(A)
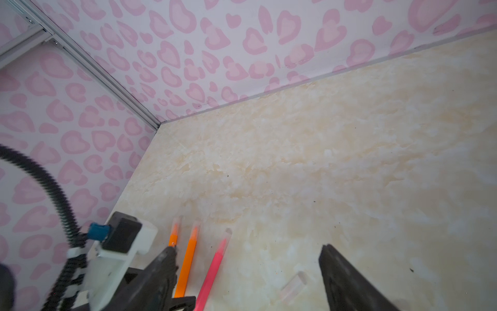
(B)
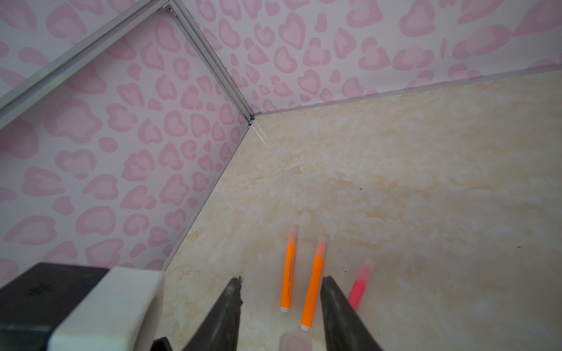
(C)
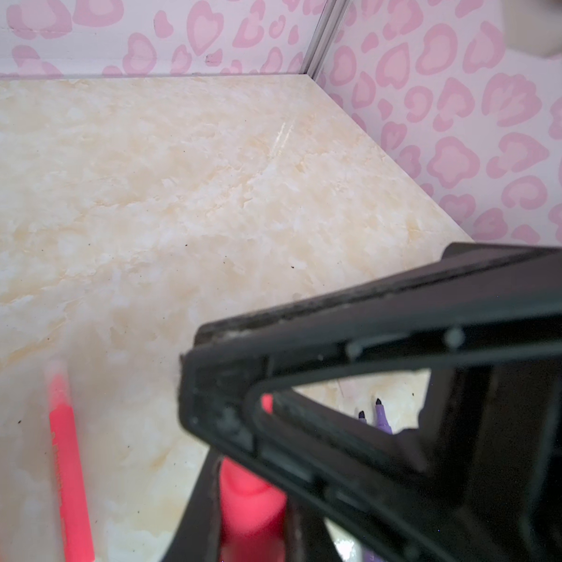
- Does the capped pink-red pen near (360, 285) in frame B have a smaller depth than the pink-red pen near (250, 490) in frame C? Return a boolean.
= false
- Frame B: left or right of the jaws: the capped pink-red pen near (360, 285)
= right
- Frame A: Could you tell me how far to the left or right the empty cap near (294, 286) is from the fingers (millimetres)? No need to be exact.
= 69 to the right
